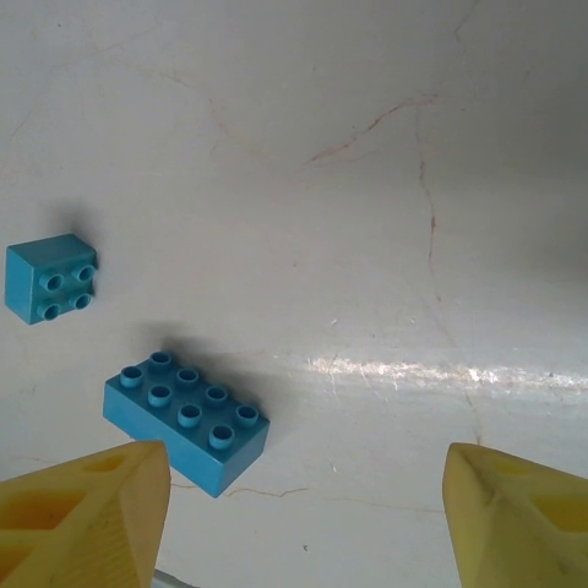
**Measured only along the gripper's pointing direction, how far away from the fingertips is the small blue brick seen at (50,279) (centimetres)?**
12.1

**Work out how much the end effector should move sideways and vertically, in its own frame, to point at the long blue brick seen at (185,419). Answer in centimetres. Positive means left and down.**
[4.6, 5.3]

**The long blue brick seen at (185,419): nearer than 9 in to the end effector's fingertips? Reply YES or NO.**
YES

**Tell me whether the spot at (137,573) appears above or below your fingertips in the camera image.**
below

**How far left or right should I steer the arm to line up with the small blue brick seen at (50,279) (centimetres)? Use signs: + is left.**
11.2

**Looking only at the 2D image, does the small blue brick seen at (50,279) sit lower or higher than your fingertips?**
higher

